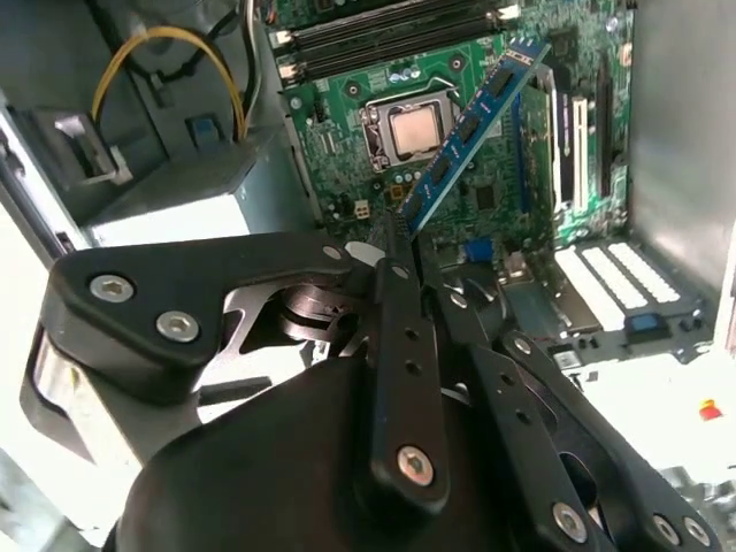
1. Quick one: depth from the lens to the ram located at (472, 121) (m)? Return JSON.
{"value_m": 0.159}
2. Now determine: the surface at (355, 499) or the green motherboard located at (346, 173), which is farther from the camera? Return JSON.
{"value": "green motherboard located at (346, 173)"}
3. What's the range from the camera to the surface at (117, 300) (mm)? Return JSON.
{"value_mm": 73}
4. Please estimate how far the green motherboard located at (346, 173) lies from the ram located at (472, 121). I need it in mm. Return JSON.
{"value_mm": 208}
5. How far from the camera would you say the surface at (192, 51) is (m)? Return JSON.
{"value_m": 0.324}
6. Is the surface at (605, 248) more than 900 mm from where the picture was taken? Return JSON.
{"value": false}
